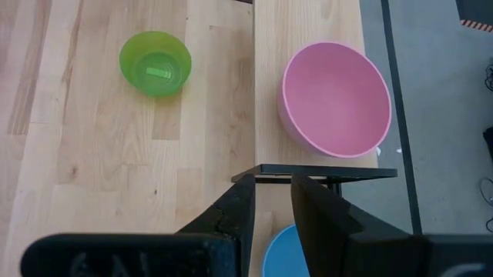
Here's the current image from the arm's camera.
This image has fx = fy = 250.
(1) Which way must the round green plastic bowl at (155, 54) move to reach the round pink plastic bowl at (333, 99), left or right?
Solution: right
(2) if the blue bowl at (285, 262) stays where it is, does the gripper have to go left to line up with it?
Solution: nope
(3) The round green plastic bowl at (155, 54) is the goal: which vertical direction on screen gets the blue bowl at (285, 262) there?
Solution: up
(4) is the round pink plastic bowl at (333, 99) down or up from the blue bowl at (285, 262) in the photo? one word answer
Solution: up
